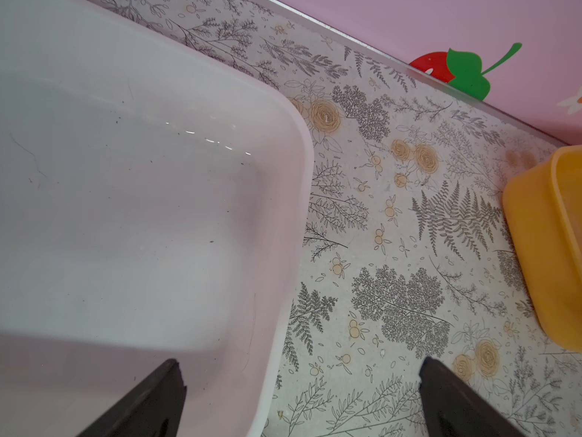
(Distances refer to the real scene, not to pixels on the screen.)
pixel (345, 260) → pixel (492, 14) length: 13 inches
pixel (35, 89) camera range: 8 inches
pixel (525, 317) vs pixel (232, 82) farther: pixel (525, 317)
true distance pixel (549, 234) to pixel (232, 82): 15 inches
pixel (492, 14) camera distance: 12 inches
